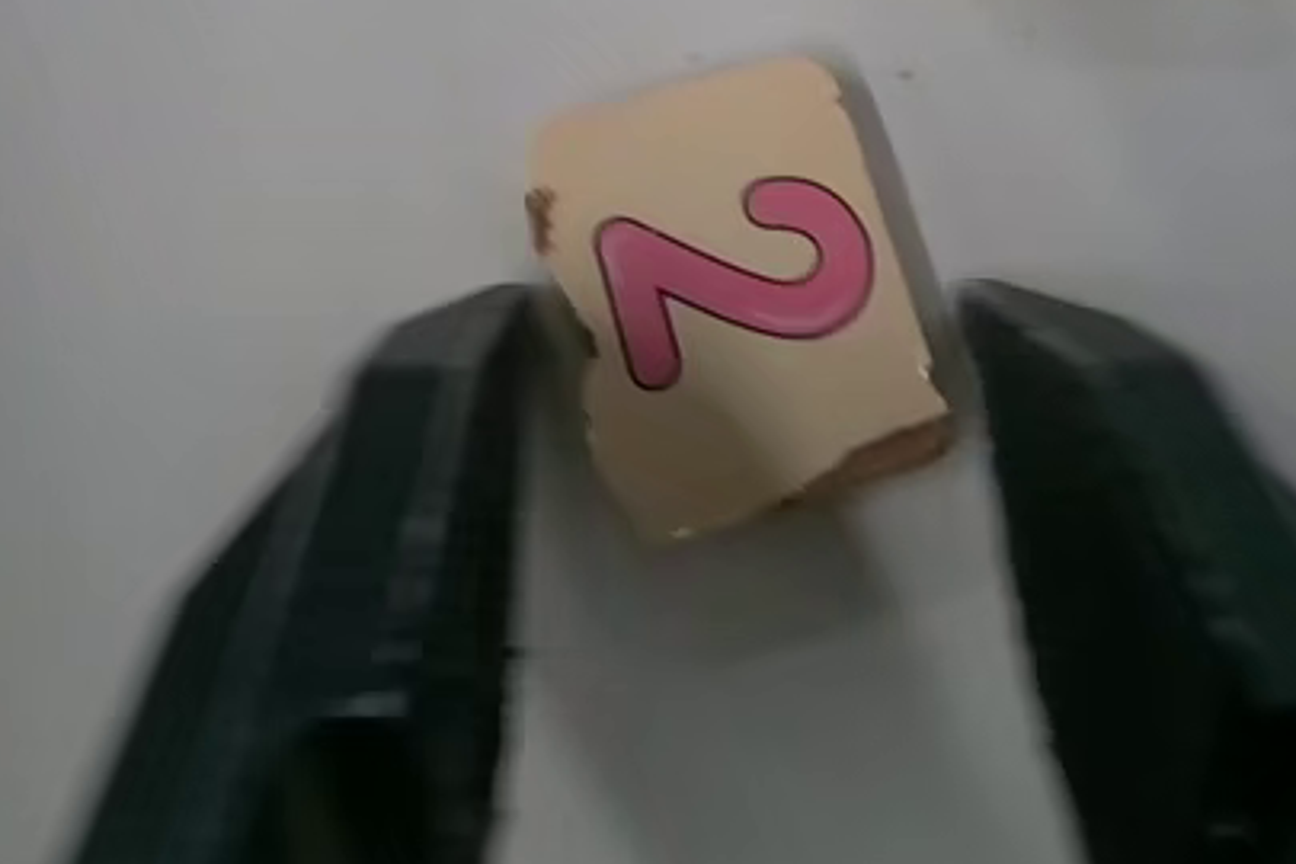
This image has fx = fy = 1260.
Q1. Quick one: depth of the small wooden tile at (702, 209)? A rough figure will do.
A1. That's 0.10 m.

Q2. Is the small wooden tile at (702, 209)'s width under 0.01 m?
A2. No.

